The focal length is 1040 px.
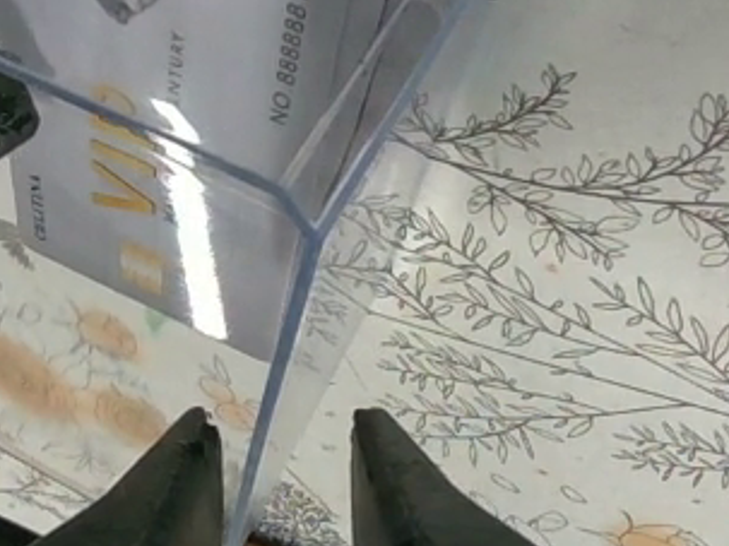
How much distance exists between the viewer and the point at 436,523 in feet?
0.33

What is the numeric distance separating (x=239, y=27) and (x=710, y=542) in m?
0.15

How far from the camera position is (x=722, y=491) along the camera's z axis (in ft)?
0.67

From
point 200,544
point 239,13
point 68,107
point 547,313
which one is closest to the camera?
point 200,544

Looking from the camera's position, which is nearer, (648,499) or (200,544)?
(200,544)

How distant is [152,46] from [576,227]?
75mm

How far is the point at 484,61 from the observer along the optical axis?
15.6 cm

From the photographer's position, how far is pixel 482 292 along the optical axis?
0.19m

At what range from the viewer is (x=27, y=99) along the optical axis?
151 millimetres

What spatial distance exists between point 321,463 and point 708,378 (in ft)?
0.36

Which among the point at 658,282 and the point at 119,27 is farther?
the point at 658,282

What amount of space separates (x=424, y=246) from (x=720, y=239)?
52mm

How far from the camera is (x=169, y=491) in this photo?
0.11 metres

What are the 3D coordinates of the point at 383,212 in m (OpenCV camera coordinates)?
(0.003, -0.011, 0.188)

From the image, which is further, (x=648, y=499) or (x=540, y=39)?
(x=648, y=499)

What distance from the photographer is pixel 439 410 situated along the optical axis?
0.23m

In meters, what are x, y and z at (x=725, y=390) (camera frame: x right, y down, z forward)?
(0.062, 0.021, 0.185)

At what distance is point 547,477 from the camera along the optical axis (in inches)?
8.88

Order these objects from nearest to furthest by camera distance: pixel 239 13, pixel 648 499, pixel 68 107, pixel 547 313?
1. pixel 239 13
2. pixel 68 107
3. pixel 547 313
4. pixel 648 499

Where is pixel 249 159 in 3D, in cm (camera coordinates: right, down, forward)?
(-1.6, -1.6, 14.4)

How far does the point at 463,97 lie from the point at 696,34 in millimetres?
36

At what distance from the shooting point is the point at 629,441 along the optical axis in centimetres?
20.6

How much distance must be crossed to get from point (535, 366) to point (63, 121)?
0.10 m
